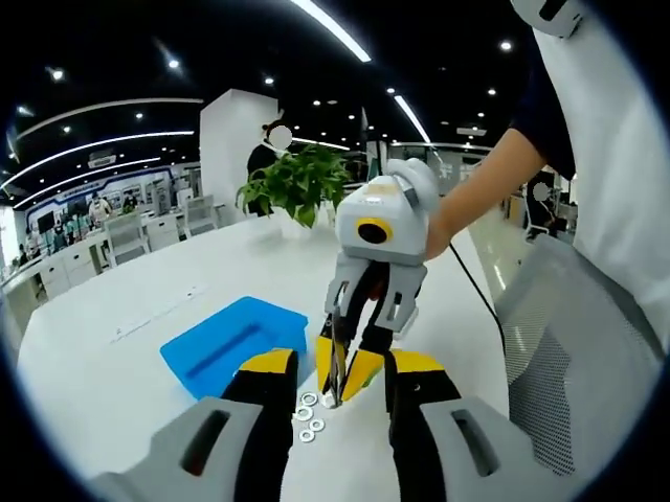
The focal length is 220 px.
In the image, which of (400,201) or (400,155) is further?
(400,155)

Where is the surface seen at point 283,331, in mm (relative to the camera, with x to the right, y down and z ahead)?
(-79, 111, 289)

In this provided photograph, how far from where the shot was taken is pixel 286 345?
0.234 m

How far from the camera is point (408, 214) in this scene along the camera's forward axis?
0.152m

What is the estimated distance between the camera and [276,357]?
0.095 metres

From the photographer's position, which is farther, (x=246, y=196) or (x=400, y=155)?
(x=400, y=155)

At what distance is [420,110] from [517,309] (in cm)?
502.2

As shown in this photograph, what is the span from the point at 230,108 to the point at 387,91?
8.802ft

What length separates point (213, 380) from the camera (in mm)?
205

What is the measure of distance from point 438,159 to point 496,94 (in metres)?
2.416

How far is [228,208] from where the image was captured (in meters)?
2.806

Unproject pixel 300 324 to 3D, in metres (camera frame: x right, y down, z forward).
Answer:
(-0.047, 0.088, 0.253)

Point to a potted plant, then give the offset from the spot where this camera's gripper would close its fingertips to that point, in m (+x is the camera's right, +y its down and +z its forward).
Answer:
(297, 182), offset (-0.128, -0.264, 0.510)

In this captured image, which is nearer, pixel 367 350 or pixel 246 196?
pixel 367 350

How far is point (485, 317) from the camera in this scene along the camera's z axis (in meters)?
0.302

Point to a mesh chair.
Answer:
(571, 346)

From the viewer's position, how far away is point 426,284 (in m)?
0.432

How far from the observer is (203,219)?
95.19 inches

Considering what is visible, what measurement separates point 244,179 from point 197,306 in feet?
9.530
